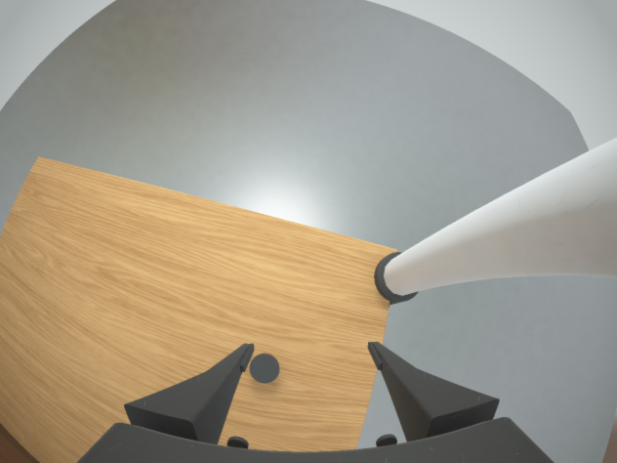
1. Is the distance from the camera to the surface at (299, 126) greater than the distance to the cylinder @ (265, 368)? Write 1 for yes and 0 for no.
1
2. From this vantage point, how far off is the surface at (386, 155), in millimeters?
1712 mm
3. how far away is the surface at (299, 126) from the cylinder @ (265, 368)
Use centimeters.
163.3 cm
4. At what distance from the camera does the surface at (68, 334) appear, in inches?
13.3 in
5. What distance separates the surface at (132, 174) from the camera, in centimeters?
144.2 cm
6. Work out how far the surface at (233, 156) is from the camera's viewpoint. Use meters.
1.564 m
